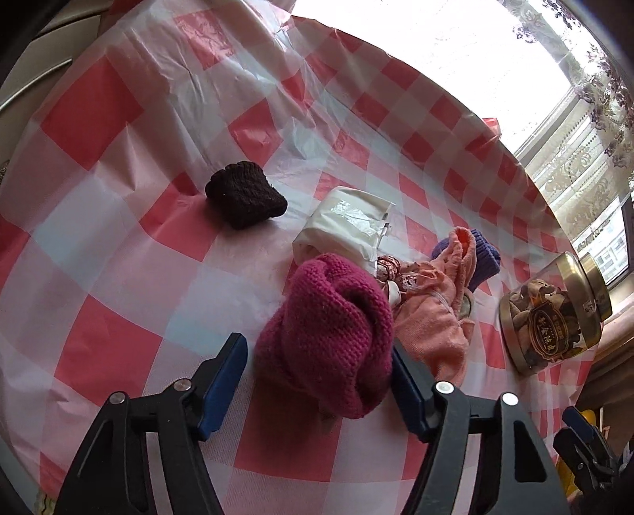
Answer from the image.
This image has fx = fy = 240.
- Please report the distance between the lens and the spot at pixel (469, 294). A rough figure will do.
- About 17 cm from the camera.
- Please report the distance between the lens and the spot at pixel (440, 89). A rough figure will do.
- About 30 cm from the camera.
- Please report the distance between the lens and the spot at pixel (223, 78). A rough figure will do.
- About 14 cm from the camera.
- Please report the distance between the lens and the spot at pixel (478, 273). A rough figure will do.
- About 20 cm from the camera.
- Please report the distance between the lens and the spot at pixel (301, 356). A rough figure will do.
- About 9 cm from the camera.
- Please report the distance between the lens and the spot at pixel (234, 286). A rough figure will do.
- About 15 cm from the camera.
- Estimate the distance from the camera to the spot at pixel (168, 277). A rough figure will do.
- It's roughly 13 cm from the lens.
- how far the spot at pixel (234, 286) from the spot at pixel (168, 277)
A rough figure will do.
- 4 cm
